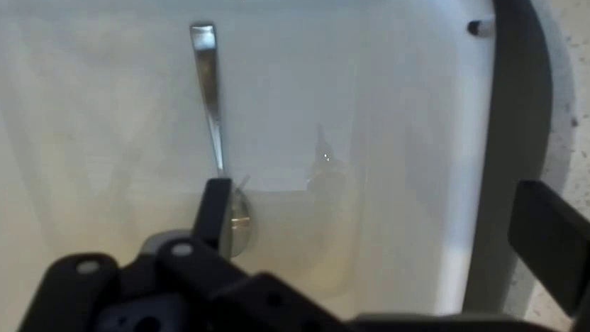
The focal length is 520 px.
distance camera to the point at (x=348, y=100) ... 38.4 cm.
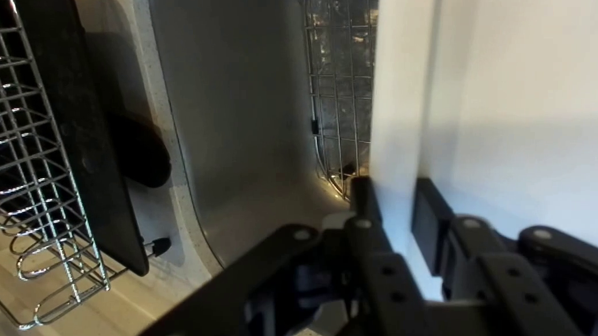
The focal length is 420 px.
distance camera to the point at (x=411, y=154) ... 15.4 cm.
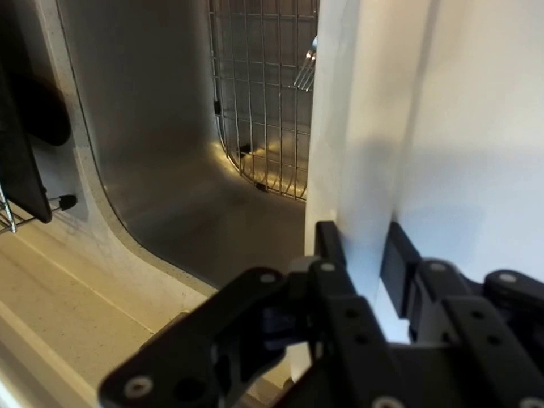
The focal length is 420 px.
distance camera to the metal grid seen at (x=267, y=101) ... 61.2 cm.
